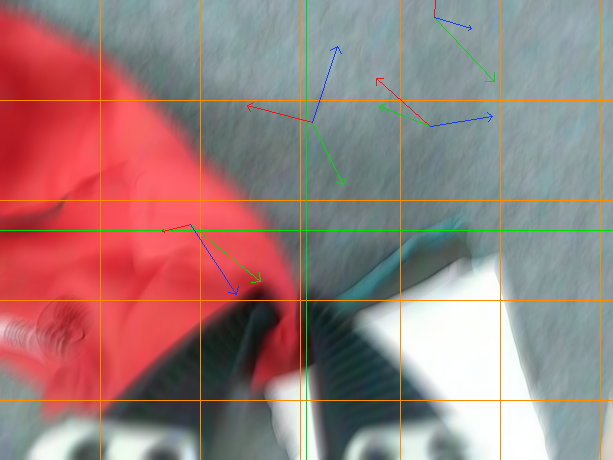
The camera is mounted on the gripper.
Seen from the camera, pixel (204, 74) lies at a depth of 278 mm.
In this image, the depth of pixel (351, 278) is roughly 314 mm.
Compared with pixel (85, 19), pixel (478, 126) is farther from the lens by 83 mm.
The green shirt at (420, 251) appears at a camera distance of 304 mm.
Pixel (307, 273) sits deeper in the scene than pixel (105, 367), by 96 mm.
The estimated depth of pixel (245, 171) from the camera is 288 mm.
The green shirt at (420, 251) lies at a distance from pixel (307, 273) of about 81 mm.
